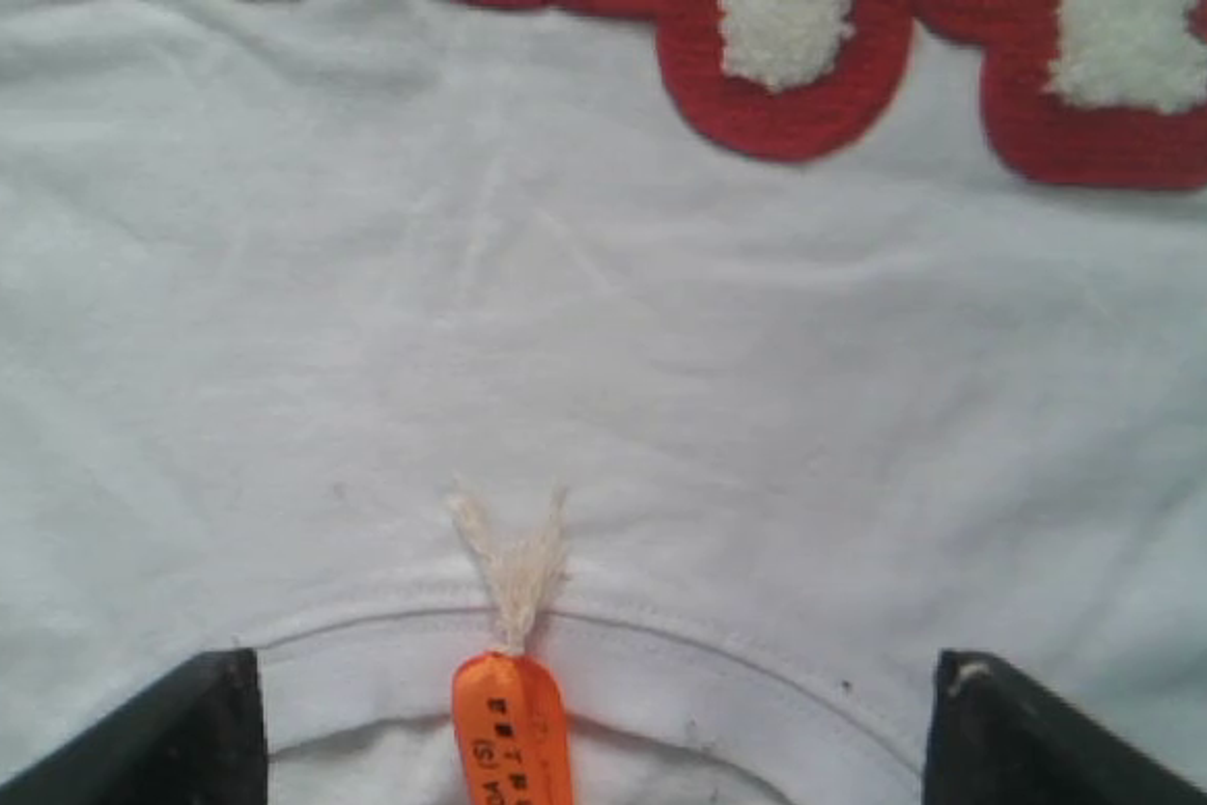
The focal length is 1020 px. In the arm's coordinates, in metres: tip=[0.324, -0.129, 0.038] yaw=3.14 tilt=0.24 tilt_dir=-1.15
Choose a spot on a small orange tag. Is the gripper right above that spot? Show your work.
Small orange tag: at (517, 779)
Going straight down, the gripper lands at: (633, 598)
Error right in the picture ~ -0.018 m
Error up in the picture ~ -0.028 m
Picture right, in the arm's axes = (cos(yaw), sin(yaw)) = (cos(3.14), sin(3.14)) = (-1.000, 0.002)
Picture up, in the arm's axes = (-sin(yaw), cos(yaw)) = (-0.002, -1.000)
Move = error right * picture right + error up * picture up = -0.018 * (-1.000, 0.002) + (-0.028) * (-0.002, -1.000) = (0.018, 0.028) m
New position = tip + move = (0.324, -0.129) + (0.018, 0.028) = (0.342, -0.101) m
Distance to move = sqrt(0.018**2 + 0.028**2) = 0.033 m
Lined up (within 0.02 m)? 0.033 >= 0.02, so no
